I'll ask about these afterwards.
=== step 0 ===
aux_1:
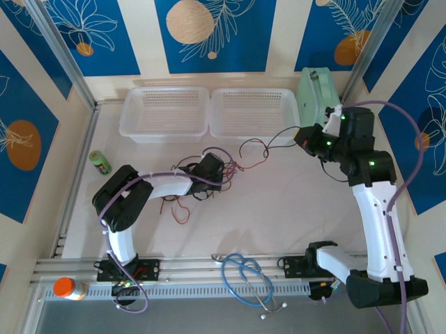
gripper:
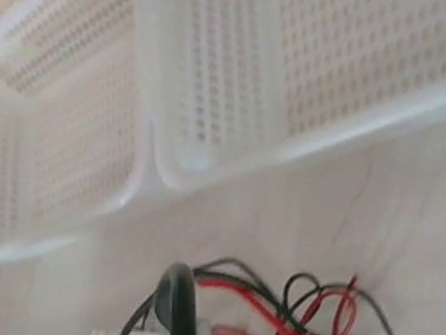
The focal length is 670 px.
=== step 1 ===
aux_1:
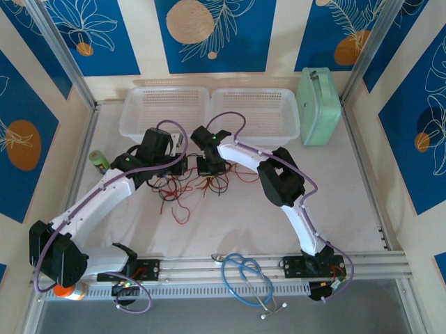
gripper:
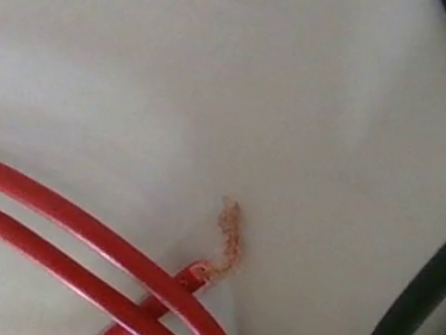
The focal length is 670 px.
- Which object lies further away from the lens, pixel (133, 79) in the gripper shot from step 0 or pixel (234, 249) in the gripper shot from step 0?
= pixel (133, 79) in the gripper shot from step 0
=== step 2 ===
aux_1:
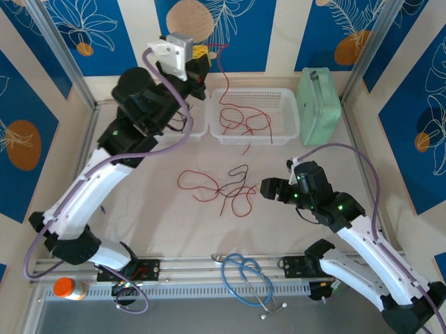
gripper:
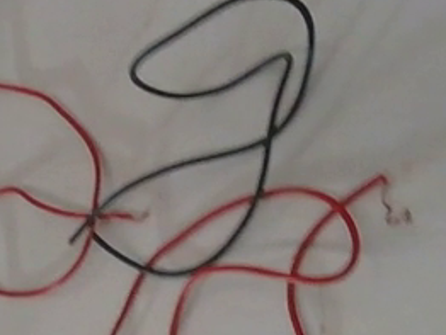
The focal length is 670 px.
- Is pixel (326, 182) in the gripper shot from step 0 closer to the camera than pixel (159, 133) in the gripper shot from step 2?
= No
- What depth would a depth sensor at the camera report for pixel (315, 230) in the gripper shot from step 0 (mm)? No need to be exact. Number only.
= 496
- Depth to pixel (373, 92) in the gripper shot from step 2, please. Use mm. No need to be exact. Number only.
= 296
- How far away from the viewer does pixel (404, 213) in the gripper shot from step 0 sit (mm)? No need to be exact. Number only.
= 452
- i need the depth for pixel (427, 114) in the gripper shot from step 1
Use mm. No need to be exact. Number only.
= 78
